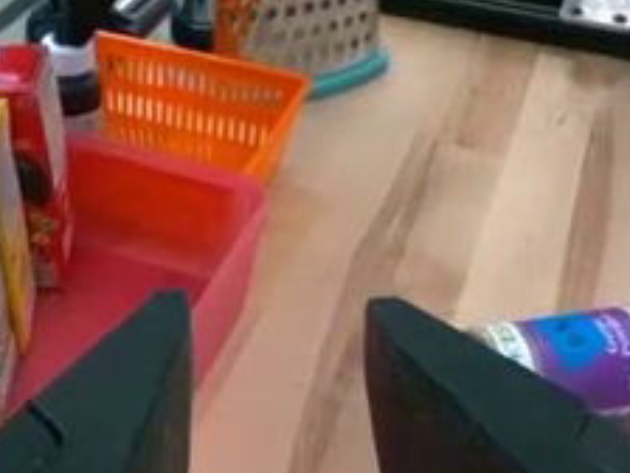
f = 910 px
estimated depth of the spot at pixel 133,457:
0.067m
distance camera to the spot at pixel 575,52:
0.676m
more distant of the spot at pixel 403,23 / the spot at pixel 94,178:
The spot at pixel 403,23
